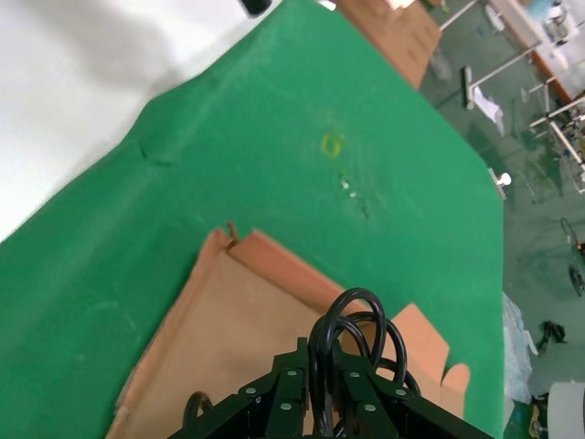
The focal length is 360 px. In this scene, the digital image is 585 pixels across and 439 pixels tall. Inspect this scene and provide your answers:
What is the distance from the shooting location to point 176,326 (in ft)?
1.010

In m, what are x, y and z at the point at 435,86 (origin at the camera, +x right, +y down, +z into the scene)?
(1.107, -1.063, 2.795)

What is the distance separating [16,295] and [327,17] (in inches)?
24.52

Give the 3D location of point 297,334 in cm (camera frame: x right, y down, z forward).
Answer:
(0.3, 12.1, 38.5)

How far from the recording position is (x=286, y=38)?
0.546 meters

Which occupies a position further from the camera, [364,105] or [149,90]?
[364,105]

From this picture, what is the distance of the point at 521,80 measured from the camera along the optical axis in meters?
4.174

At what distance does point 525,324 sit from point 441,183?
87.84 inches

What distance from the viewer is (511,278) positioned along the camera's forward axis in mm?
2473

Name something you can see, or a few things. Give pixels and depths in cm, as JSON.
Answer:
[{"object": "box floor", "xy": [239, 339], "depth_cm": 34.5}]

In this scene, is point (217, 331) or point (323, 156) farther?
point (323, 156)

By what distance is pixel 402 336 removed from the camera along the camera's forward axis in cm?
41.2

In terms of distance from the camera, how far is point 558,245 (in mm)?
3182

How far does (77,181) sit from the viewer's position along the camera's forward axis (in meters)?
0.309

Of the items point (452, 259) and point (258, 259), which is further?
point (452, 259)

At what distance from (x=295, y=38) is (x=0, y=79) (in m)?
0.397

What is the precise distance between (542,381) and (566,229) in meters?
1.921

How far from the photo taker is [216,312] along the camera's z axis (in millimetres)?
341
